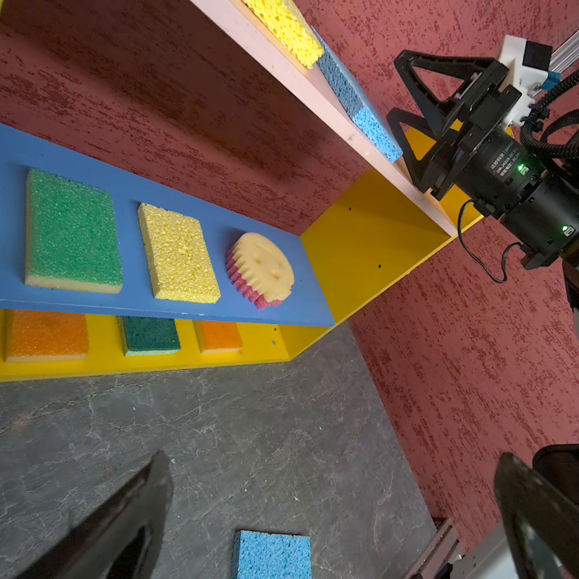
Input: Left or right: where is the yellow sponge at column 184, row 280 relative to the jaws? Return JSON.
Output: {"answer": "left"}
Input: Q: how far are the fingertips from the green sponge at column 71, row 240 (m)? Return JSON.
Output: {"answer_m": 0.330}
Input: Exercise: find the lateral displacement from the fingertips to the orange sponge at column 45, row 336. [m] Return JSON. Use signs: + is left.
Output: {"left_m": 0.314}
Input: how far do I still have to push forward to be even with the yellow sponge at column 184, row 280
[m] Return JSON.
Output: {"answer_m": 0.281}
